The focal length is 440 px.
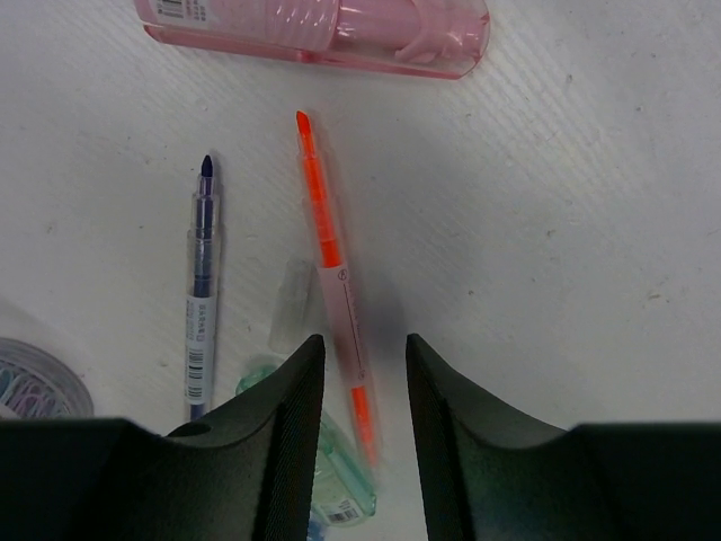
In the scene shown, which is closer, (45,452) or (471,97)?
(45,452)

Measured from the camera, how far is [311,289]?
0.150 m

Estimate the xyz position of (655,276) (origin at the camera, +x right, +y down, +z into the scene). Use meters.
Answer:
(0.092, 0.000, 0.141)

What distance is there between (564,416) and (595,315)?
4.7 centimetres

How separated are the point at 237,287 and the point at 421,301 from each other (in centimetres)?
6.3

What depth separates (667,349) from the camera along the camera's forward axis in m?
0.154

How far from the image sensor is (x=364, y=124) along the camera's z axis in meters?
0.124

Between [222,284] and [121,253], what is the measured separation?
1.38 inches

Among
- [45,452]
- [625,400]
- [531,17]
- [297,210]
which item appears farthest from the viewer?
[625,400]

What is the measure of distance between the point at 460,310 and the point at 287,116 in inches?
3.24

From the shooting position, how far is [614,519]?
0.096ft

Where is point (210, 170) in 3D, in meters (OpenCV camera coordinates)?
(-0.046, -0.031, 0.129)

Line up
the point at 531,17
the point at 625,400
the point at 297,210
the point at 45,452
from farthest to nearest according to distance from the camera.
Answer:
the point at 625,400 → the point at 297,210 → the point at 531,17 → the point at 45,452

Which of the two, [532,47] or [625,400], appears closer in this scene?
[532,47]

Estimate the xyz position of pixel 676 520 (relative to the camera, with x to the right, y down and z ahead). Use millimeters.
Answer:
(21, 16, 29)

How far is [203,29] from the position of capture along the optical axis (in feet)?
0.342

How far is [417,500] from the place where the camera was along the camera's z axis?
199 millimetres

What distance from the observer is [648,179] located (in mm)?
127

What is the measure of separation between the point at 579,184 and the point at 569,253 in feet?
0.073

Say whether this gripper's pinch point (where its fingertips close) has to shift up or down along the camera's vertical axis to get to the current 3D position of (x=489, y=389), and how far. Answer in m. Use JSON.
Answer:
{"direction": "down", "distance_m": 0.024}

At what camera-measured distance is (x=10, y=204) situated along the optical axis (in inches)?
5.55

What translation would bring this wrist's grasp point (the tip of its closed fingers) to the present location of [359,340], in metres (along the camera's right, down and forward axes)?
(-0.002, 0.005, 0.007)

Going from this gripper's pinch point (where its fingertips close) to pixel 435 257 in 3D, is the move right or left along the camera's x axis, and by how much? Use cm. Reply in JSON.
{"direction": "right", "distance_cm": 2.3}

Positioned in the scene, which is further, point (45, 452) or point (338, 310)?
point (338, 310)

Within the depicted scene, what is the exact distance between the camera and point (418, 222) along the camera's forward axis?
0.450ft

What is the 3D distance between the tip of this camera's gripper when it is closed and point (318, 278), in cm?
2.3

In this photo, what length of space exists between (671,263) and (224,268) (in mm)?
145
